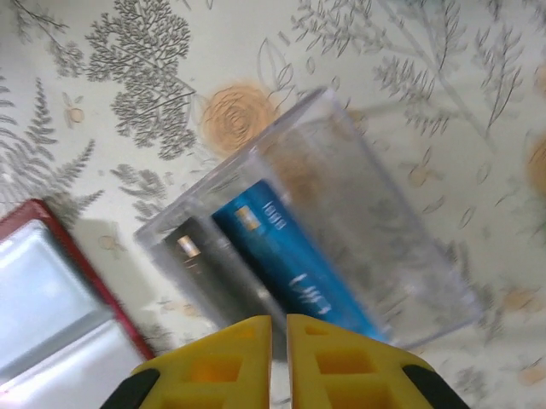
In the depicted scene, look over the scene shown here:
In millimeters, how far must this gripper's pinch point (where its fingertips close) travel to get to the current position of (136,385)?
43

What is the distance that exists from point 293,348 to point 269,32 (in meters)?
0.153

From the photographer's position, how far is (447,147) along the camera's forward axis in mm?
172

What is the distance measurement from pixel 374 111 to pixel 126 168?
13.8cm

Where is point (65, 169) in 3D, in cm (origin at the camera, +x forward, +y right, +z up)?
(18.8, -12.0, 2.0)

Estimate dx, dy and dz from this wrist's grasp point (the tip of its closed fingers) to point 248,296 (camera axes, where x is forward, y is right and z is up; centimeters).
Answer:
(5.8, -1.3, -0.7)

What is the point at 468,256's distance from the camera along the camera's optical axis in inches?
7.12

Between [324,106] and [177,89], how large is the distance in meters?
0.078

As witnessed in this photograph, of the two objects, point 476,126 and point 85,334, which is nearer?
point 476,126

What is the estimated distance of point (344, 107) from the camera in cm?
17.2

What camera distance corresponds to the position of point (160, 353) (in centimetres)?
20.4

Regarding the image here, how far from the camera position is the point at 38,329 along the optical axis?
0.634ft

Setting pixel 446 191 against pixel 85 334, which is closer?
pixel 446 191

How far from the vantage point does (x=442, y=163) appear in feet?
0.570

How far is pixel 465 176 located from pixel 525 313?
8.6cm

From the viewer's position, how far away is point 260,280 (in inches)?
5.81

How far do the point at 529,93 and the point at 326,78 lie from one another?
10.2 centimetres

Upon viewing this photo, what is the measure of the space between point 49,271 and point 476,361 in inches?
9.83

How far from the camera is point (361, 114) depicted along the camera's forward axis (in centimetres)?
17.2

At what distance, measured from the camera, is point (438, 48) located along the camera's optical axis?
0.164 m

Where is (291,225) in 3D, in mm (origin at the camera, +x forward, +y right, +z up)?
(133, 6, -8)

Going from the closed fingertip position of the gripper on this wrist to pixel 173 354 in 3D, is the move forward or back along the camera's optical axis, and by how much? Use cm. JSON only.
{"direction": "back", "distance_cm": 2.3}

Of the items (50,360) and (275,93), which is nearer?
(275,93)

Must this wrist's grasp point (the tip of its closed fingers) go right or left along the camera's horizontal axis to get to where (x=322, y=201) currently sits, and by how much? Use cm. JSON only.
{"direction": "right", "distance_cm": 2.4}

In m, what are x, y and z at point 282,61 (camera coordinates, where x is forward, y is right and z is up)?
(0.170, 0.004, 0.073)
